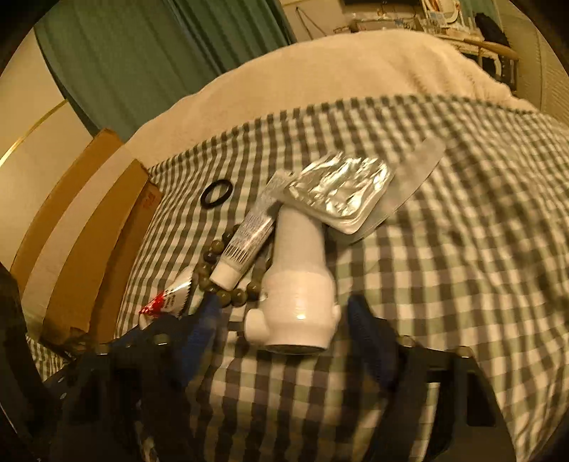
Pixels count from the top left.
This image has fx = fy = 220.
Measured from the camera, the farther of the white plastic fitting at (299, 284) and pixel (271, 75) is pixel (271, 75).
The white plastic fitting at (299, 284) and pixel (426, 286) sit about 7.6 centimeters from each other.
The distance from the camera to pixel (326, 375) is 9.8 centimeters.
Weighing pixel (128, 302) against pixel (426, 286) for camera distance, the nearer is pixel (426, 286).
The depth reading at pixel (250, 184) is 21.9 centimeters.
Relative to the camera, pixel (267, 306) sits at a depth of 10.1 centimeters.
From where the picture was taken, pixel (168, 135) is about 38.2 centimeters away.
